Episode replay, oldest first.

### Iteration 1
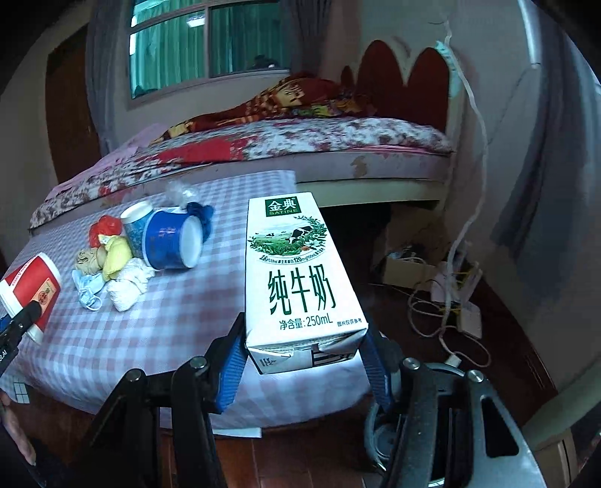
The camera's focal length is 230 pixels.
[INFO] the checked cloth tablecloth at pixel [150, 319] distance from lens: 8 inches

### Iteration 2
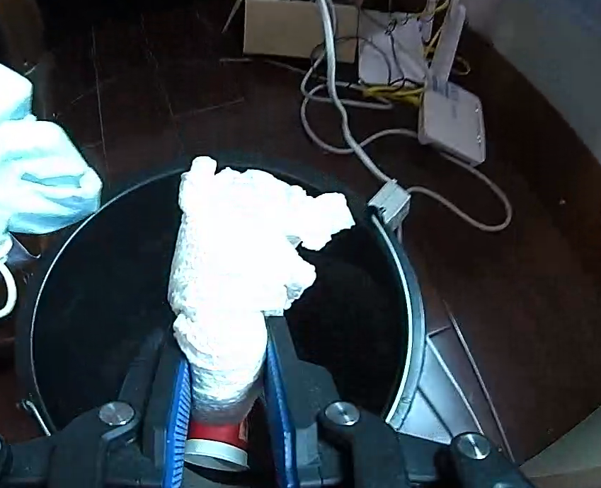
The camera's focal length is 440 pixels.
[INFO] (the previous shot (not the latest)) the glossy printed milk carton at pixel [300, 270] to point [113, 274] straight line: 12 inches

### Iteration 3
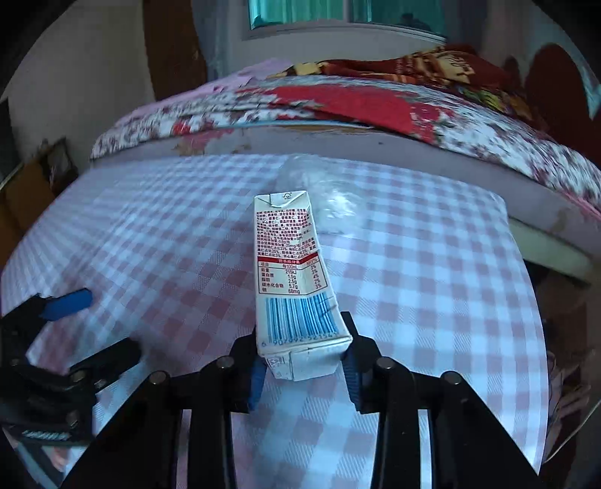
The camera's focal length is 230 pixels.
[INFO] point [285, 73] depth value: 34 inches
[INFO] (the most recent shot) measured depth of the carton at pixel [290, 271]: 4 inches
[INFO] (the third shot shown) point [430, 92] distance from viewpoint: 20 inches
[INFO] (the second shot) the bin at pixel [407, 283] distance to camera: 10 inches
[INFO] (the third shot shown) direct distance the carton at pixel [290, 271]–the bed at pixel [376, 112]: 13 inches
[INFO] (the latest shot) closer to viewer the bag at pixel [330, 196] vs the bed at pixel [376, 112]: the bag
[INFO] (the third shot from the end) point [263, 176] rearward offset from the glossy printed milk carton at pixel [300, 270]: 17 inches
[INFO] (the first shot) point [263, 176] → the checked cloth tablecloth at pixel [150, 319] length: 17 inches
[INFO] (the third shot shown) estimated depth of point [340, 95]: 13 inches
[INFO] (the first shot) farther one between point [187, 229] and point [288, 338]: point [187, 229]
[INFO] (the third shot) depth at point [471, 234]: 7 inches
